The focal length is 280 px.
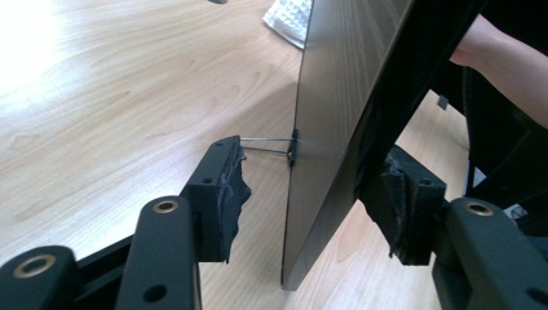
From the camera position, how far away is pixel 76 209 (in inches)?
8.68

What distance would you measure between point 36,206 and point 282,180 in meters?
0.216

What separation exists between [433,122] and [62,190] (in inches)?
22.08

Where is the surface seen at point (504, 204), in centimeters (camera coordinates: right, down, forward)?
(42.6, 9.2, 51.3)

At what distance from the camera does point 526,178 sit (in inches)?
18.21

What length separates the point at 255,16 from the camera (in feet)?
1.562

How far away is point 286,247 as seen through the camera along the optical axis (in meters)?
0.257

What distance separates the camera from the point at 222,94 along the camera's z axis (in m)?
0.349

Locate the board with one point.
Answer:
(336, 97)

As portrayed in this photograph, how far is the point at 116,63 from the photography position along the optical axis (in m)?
0.312

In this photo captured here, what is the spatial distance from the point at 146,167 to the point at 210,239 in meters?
0.208

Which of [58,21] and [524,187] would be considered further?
[524,187]

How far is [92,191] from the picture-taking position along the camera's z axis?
23.2 cm

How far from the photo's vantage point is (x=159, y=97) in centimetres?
30.9

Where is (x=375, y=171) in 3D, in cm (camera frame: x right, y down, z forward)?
(3.2, 0.5, 9.0)

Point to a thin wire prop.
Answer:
(264, 140)

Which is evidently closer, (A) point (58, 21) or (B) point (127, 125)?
(B) point (127, 125)

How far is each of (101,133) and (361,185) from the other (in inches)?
10.02

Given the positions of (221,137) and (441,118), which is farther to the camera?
(441,118)
